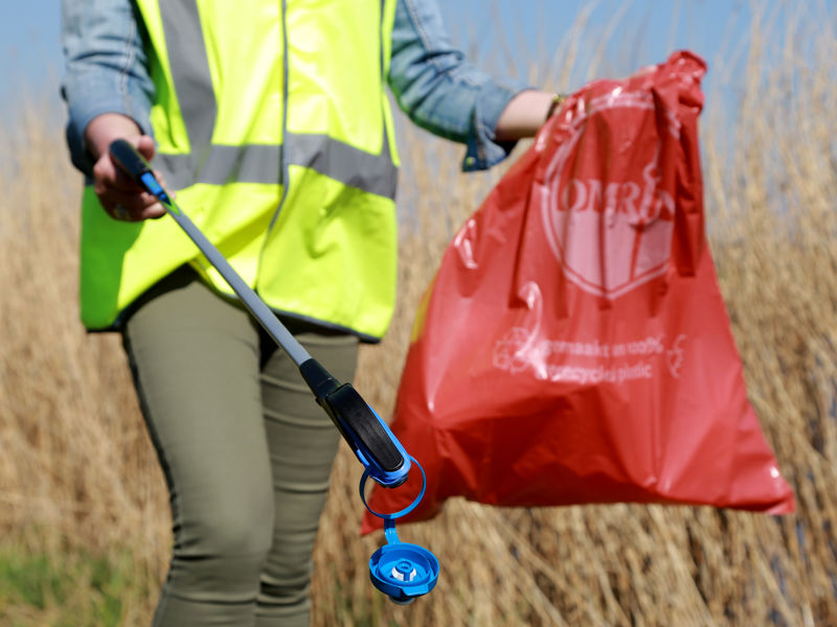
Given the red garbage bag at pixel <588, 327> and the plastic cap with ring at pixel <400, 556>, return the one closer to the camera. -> the plastic cap with ring
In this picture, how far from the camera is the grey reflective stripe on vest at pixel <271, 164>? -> ~184 cm
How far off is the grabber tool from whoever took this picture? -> ~129 cm
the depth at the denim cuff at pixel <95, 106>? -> ~174 cm
